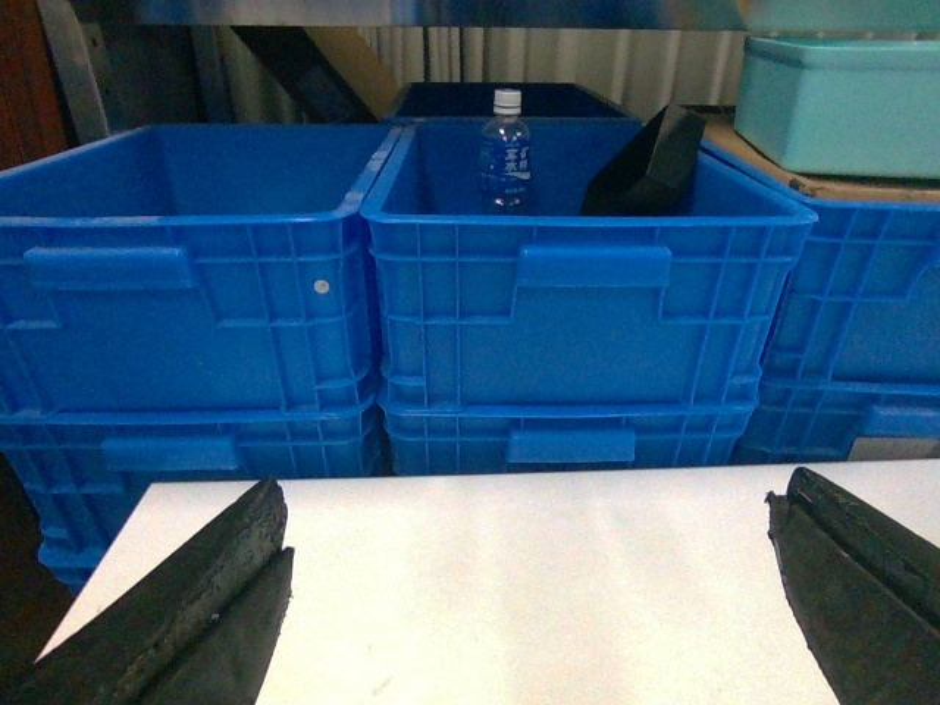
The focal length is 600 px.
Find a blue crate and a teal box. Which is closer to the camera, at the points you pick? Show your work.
Blue crate: at (547, 307), depth ~ 42.9 cm
Teal box: at (827, 106), depth ~ 49.2 cm
Comparison: 42.9 < 49.2
Closer to the camera: blue crate
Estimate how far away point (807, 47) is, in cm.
48.3
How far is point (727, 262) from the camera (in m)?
0.41
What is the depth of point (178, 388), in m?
0.45
